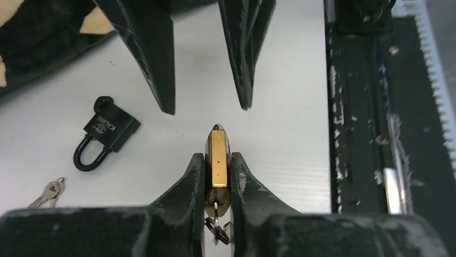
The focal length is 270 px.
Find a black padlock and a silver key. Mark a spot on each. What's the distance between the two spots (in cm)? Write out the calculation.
Black padlock: at (112, 125), depth ≈ 32.0 cm
Silver key: at (51, 190), depth ≈ 32.0 cm
Difference in the image plane ≈ 10.9 cm
Depth difference = 32.0 − 32.0 = 0.0 cm
Distance = √(difference in the image plane² + depth difference²) = √(10.9² + 0.0²) = 10.9 cm
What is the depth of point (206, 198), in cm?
11.7
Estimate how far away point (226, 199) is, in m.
0.119
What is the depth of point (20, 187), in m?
0.330
